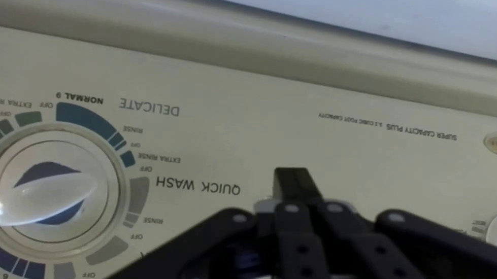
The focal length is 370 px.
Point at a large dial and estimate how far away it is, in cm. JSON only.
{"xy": [52, 191], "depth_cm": 16.5}
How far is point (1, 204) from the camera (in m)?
0.163
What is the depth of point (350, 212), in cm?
12.7
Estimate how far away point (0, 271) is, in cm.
19.1
